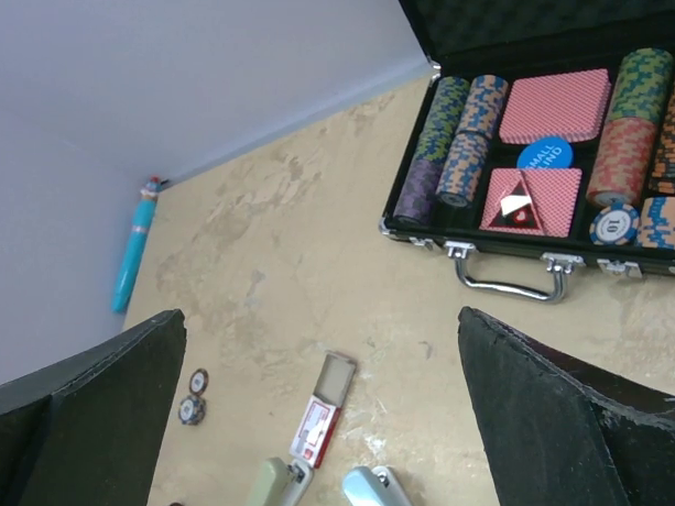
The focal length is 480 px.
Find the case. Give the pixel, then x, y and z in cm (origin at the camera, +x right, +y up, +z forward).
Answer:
(574, 155), at (22.0, 9.0, 45.0)

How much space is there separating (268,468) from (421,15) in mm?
510

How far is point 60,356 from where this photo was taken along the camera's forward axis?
838 mm

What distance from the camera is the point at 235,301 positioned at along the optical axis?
69.7 cm

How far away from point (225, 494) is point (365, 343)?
25.9cm

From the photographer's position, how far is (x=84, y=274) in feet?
2.950

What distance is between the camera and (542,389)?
0.093 meters

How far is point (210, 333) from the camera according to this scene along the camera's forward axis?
70.7 centimetres

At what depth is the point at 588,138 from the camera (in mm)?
444

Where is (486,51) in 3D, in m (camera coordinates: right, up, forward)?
(0.161, 0.219, 0.525)

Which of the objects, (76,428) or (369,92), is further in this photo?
(369,92)

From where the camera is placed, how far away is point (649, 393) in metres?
0.086

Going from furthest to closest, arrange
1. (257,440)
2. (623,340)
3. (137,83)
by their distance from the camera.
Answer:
1. (137,83)
2. (257,440)
3. (623,340)

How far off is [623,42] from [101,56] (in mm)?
676

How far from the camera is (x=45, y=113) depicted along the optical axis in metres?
0.843

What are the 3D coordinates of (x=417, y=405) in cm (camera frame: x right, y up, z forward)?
(7.8, -14.9, 46.5)

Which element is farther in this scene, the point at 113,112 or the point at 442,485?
the point at 113,112

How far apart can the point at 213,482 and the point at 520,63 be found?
1.991 feet
